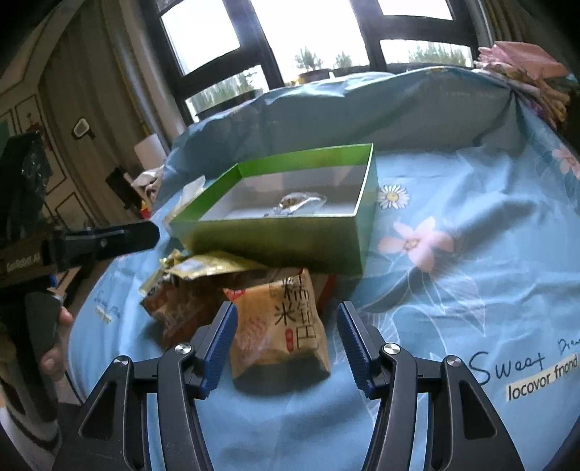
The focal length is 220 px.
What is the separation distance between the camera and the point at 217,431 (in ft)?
0.408

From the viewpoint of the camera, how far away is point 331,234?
7.60 inches

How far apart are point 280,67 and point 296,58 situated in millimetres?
111

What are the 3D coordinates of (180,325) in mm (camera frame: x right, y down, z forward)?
(-112, 81, 205)

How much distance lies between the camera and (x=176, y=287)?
0.742 ft

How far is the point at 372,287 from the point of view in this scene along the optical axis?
19.5 centimetres

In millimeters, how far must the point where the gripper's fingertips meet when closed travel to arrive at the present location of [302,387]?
68

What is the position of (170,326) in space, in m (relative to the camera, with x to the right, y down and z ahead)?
(-0.123, 0.082, 0.200)

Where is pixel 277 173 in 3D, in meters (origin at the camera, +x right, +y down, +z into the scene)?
(-0.020, -0.140, 0.403)

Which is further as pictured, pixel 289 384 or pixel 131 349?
pixel 131 349

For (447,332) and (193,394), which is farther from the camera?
(447,332)

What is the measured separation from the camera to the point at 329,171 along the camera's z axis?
359 mm

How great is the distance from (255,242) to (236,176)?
0.235 metres

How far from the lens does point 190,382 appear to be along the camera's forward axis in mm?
63

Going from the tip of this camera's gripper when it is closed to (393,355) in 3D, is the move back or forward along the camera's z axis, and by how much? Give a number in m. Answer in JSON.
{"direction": "back", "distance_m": 0.059}

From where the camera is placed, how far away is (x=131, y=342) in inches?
8.83

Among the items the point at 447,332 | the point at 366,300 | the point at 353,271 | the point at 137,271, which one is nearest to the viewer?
the point at 447,332

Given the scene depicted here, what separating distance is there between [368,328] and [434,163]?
1.274 feet

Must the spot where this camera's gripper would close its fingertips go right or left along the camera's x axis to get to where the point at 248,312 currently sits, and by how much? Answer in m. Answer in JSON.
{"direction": "left", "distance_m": 0.032}

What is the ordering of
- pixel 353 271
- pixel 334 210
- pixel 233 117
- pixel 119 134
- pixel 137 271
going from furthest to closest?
pixel 119 134 → pixel 233 117 → pixel 137 271 → pixel 334 210 → pixel 353 271

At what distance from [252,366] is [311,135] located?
1.736ft

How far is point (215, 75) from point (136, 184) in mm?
834

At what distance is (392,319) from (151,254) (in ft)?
1.403

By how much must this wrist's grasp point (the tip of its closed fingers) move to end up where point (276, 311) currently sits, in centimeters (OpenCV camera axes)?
(-1.0, 1.0, 3.2)

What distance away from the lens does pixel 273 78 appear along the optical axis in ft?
3.218

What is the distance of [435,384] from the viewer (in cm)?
5.9

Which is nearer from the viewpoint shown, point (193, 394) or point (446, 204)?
point (193, 394)
